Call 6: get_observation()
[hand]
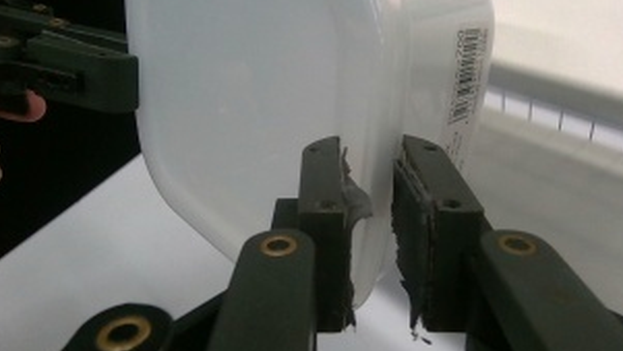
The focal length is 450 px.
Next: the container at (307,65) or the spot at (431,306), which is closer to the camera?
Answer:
the spot at (431,306)
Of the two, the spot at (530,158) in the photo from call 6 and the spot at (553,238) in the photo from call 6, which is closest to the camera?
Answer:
the spot at (553,238) in the photo from call 6
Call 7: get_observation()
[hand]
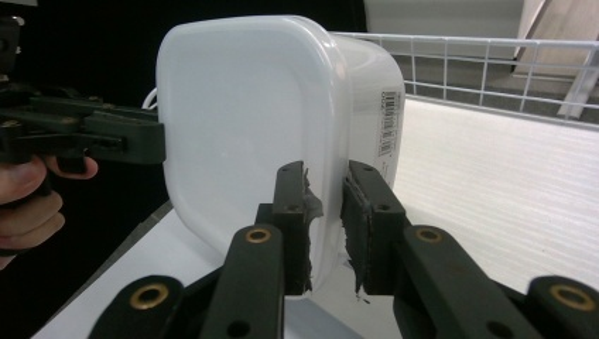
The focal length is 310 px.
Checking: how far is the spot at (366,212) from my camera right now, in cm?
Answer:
7.8 cm
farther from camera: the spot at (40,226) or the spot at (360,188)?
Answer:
the spot at (40,226)
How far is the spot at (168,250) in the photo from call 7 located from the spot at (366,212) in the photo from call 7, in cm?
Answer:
48.6 cm
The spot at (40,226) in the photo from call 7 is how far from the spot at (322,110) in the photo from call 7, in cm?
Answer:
21.0 cm
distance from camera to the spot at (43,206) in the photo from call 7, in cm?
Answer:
19.5 cm
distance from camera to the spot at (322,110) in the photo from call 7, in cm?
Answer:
10.4 cm
